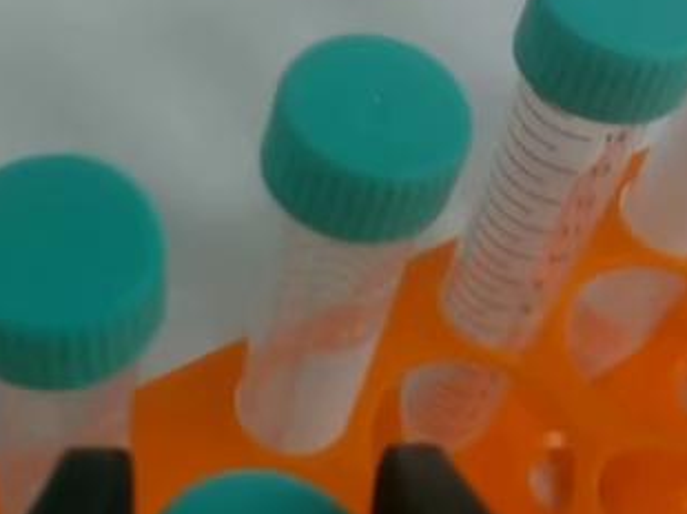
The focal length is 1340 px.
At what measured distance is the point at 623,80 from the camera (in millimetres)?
164

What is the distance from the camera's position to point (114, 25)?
34.2cm

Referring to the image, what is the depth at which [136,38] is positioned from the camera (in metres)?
0.341

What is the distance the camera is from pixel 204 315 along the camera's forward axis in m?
0.296

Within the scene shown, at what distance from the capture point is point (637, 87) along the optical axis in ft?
0.541

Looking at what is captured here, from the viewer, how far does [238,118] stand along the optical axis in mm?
331

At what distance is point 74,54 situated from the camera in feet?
1.094
